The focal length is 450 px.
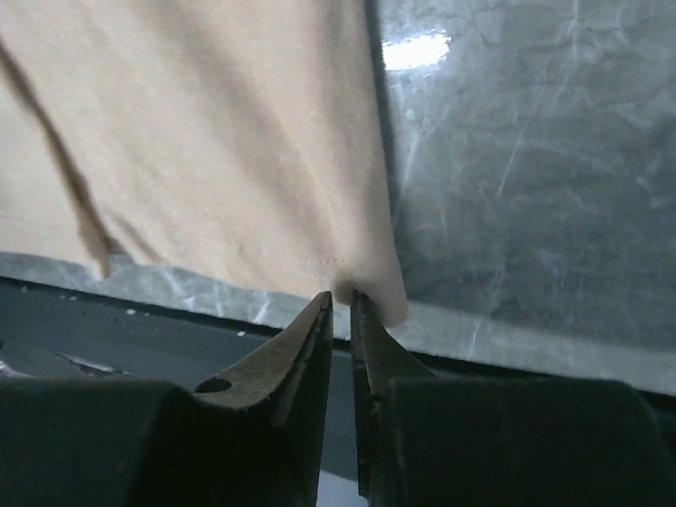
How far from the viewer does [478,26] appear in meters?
0.091

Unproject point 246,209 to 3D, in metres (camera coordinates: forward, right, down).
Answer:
(0.150, -0.030, -0.015)

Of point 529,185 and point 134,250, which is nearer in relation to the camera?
point 529,185

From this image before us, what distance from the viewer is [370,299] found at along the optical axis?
0.135 m

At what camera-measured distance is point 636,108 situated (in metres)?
0.087

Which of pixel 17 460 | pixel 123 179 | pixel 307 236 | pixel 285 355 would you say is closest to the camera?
pixel 17 460

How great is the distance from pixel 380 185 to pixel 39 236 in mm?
190

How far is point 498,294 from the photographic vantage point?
0.437ft

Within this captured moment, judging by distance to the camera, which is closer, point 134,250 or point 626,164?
point 626,164

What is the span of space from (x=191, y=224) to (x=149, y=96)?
0.048m

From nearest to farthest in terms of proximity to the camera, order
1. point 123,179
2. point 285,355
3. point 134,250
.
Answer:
1. point 285,355
2. point 123,179
3. point 134,250

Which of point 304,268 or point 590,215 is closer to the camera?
point 590,215

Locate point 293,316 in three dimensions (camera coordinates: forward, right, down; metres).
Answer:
(0.188, -0.018, 0.026)

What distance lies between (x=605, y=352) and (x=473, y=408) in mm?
121

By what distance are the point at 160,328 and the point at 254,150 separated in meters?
0.151

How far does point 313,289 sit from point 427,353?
0.049m

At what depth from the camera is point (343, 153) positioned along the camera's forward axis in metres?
0.118

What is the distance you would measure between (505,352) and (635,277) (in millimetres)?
50

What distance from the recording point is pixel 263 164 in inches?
5.34

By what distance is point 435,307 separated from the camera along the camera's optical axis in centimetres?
14.9

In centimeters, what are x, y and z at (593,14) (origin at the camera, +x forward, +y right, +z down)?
(8.1, 4.8, -4.5)

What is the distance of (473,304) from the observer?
14.0 centimetres

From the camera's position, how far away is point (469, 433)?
31 millimetres
